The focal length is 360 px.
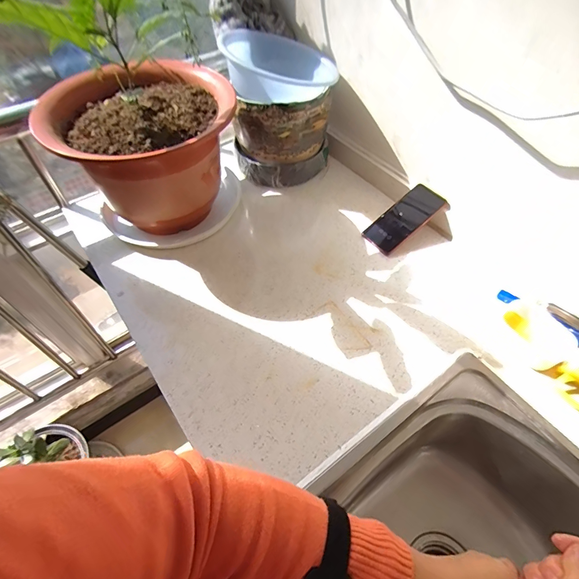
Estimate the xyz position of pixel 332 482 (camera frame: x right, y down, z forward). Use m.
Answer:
(0.055, 0.249, 0.458)

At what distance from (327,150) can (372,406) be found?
578 millimetres

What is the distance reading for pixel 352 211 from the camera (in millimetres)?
766

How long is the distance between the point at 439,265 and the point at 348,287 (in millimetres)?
187

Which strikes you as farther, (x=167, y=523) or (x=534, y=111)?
(x=534, y=111)

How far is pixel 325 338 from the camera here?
0.582 m

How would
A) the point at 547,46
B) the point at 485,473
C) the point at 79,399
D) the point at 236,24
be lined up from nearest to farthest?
the point at 547,46
the point at 485,473
the point at 236,24
the point at 79,399

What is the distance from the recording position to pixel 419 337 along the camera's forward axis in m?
0.583

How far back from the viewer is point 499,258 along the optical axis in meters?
0.667

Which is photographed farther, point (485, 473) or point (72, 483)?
point (485, 473)

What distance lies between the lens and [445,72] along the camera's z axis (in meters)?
0.578

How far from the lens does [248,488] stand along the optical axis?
273mm

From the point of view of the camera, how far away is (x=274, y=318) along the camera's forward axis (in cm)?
60.5

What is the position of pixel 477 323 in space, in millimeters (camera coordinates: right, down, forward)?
(317, 58, 600)

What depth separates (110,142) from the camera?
22.09 inches

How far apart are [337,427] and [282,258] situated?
324mm

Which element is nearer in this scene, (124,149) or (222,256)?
(124,149)

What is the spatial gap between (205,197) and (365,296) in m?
0.350

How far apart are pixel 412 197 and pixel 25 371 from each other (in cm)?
138.4

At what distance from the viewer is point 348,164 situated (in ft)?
2.742

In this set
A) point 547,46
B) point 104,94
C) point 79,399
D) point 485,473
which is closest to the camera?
point 547,46

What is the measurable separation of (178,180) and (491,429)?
632 mm

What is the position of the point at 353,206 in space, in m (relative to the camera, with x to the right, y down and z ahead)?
(0.141, -0.182, 0.778)
